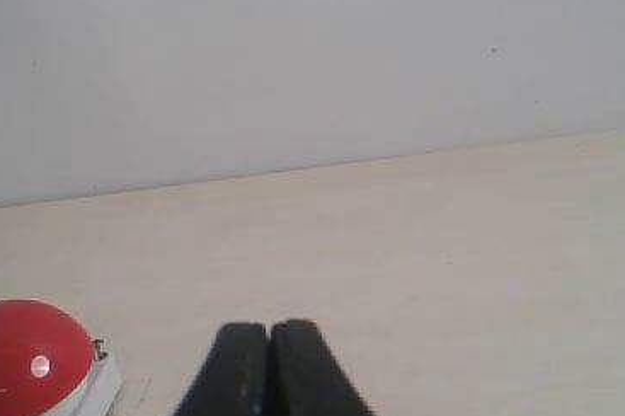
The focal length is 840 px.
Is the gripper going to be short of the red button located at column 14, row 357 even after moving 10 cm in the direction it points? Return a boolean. True
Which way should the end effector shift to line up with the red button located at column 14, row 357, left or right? Left.
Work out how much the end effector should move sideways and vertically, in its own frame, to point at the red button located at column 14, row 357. 11.9 cm to the left / 16.6 cm down.
